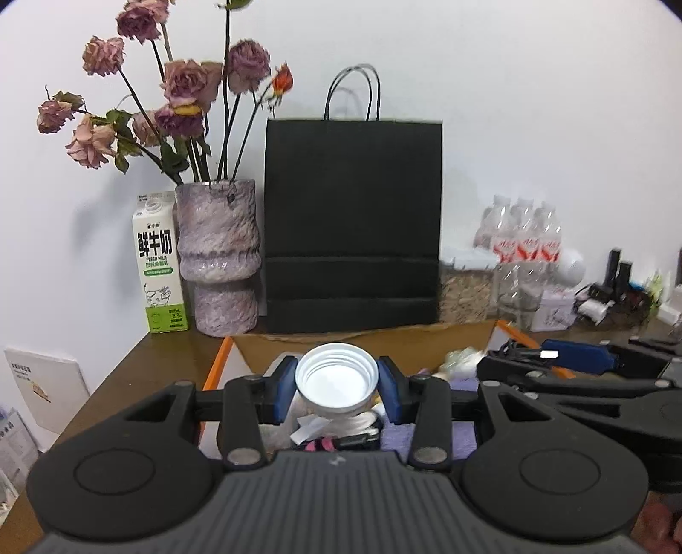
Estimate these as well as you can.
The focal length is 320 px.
point (93, 143) camera distance: 11.0 in
farther from viewpoint point (186, 259) vs point (370, 344): Point (186, 259)
sensor-to-point (531, 58) distance: 17.6 in
point (175, 364) depth: 15.7 in
point (281, 351) depth from viewpoint: 13.6 in
